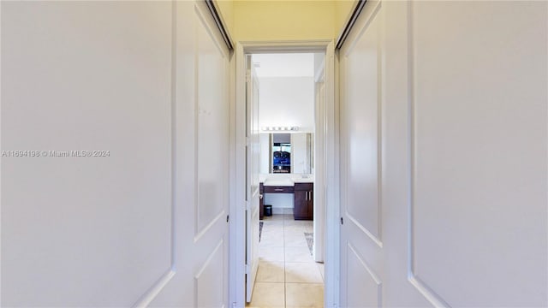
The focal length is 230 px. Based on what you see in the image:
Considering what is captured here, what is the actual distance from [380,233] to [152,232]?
936mm

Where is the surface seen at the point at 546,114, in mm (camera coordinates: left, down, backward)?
(-465, -68, -396)

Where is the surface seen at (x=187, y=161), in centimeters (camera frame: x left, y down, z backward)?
(35, 3, -93)

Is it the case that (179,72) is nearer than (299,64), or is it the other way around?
(179,72)

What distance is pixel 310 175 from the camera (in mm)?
4746

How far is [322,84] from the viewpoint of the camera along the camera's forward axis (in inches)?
104

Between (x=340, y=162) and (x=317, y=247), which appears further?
(x=317, y=247)

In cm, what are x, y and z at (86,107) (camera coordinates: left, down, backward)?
(36, -9, -45)

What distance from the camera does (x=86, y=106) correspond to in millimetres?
448

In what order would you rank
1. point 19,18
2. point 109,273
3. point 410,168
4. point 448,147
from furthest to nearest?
point 410,168
point 448,147
point 109,273
point 19,18

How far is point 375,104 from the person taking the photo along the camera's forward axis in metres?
1.12

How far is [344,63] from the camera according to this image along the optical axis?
5.38 ft

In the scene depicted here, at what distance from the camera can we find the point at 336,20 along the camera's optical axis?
173cm

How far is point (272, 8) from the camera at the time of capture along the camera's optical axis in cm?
179

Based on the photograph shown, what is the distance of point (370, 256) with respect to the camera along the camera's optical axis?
3.90ft

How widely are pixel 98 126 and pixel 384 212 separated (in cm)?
104

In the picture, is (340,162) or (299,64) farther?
(299,64)

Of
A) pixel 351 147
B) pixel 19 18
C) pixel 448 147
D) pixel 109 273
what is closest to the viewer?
pixel 19 18

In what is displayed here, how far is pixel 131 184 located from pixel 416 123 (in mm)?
856

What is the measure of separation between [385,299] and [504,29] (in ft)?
3.41

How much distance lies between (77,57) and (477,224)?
895 mm

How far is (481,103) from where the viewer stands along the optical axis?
518mm

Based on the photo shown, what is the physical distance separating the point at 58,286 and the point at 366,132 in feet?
4.10
